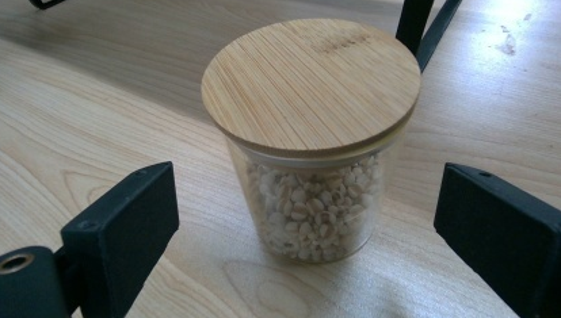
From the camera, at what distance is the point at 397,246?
0.436 feet

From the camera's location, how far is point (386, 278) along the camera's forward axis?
12.5 cm

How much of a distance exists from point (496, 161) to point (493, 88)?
0.211 ft

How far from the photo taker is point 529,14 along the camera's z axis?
9.61 inches

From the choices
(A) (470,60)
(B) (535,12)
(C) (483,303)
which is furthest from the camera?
(B) (535,12)

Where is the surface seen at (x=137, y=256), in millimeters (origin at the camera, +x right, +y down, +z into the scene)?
(-36, 24, 73)

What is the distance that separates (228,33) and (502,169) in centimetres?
23.9

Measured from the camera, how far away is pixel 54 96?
0.238 m

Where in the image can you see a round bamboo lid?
[309, 134]

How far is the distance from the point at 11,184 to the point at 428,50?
299 mm

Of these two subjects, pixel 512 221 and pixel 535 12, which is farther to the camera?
pixel 535 12

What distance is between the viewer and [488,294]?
0.117 metres

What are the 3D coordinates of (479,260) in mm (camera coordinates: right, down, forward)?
(53, 27, 78)

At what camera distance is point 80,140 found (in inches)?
7.93

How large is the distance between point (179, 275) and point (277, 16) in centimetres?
24.9

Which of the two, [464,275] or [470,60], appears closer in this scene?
[464,275]

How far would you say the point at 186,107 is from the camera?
21.1cm

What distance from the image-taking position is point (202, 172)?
171 millimetres
